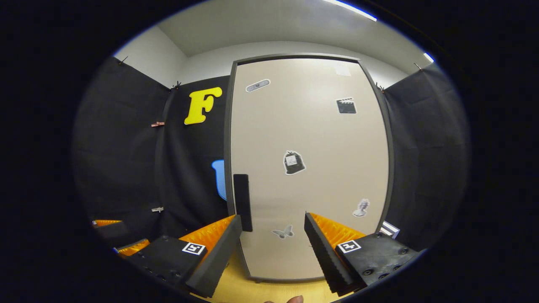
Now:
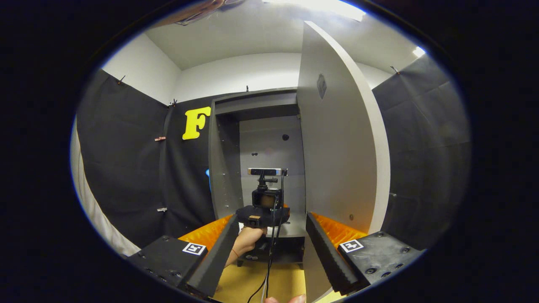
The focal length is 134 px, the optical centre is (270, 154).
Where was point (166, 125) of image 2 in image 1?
[166, 109]
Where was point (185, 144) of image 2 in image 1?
[187, 130]
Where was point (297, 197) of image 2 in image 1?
hidden
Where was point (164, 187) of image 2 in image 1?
[161, 180]
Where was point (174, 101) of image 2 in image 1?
[178, 83]
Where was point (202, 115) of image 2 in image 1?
[210, 96]
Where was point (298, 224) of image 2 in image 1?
hidden
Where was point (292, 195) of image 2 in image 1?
hidden
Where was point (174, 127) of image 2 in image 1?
[175, 111]
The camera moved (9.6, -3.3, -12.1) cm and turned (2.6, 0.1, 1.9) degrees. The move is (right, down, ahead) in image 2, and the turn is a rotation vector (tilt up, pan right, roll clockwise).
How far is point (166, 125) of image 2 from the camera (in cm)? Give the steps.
In image 1: (166, 109)
Lens distortion: too large to triangulate
Depth by eye ≈ 82.4 cm
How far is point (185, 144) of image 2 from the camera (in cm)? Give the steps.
In image 1: (187, 130)
Lens distortion: too large to triangulate
Depth by eye ≈ 83.5 cm
